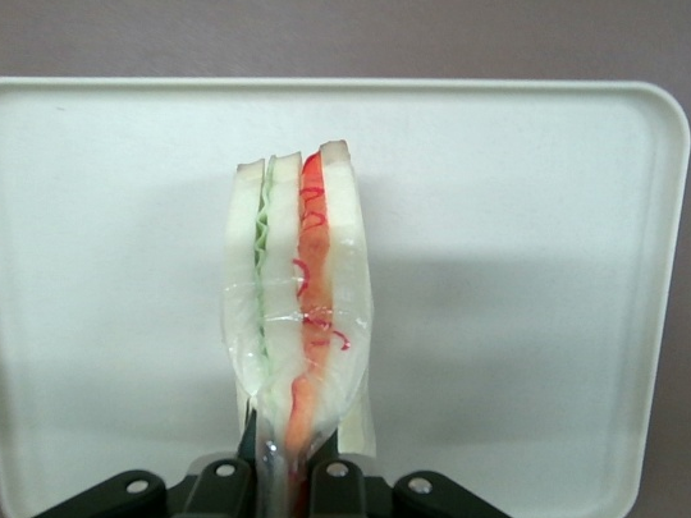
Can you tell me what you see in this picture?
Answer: A black gripper is holding a sandwich in clear wrapping, with green and orange-red layers between white slices, over a pale rectangular tray on a brownish-grey surface.
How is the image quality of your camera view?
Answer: It's a little soft and grainy, with fairly dull, even lighting and soft shadows on the right.
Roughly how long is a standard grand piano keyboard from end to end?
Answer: About 1.2 metres.
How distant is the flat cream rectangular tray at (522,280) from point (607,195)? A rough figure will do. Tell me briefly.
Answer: The estimated distance from the flat cream rectangular tray at (522,280) to point (607,195) is 65 mm.
